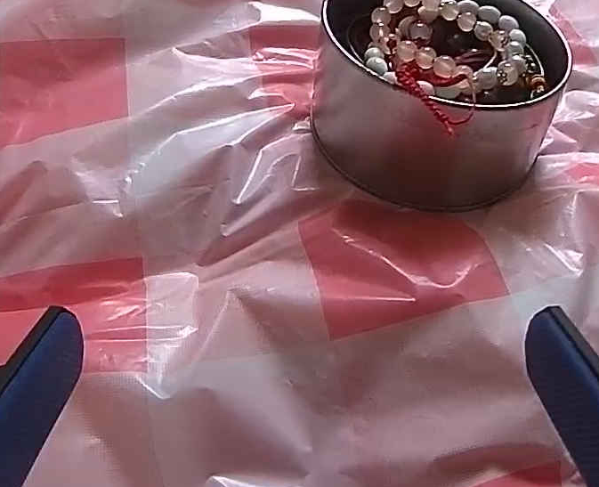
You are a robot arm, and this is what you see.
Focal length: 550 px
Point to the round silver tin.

column 431, row 150

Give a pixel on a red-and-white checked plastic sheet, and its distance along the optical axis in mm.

column 39, row 78, 204mm

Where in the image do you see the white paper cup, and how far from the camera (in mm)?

This image doesn't seem to have a white paper cup in it.

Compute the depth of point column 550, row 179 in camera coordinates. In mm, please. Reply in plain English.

Roughly 194mm from the viewpoint.

